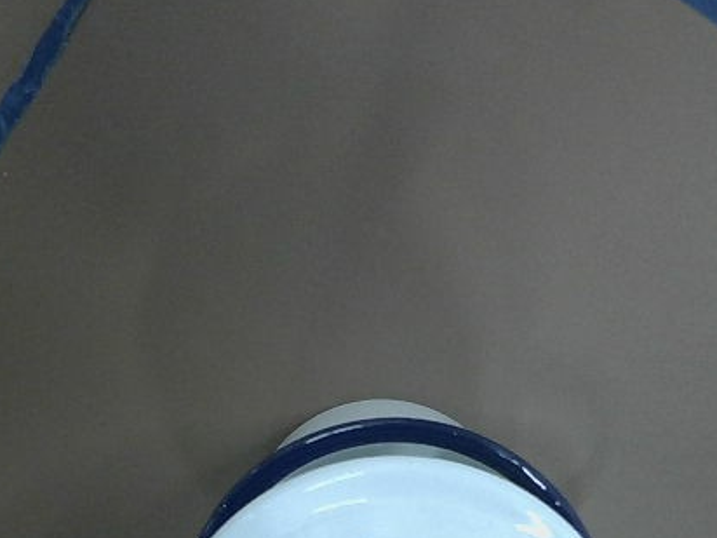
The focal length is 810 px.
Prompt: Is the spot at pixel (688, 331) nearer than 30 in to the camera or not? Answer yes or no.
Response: yes

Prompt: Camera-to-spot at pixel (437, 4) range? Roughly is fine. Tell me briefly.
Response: 13 in.

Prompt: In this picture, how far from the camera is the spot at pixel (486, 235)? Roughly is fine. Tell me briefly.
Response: Looks like 13 in.

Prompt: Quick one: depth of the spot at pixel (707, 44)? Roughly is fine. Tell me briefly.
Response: Roughly 13 in.

